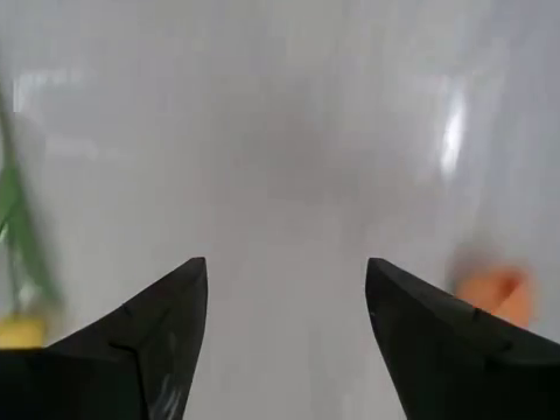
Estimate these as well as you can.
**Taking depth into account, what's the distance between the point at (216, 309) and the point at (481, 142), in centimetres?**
around 19.1cm

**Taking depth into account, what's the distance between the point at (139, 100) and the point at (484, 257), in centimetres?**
around 22.8cm

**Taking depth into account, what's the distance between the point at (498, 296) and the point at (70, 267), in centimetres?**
around 27.9cm

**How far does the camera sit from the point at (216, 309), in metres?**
around 0.258m

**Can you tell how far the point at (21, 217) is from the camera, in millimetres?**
around 262mm

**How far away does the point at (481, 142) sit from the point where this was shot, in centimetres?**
around 20.6cm

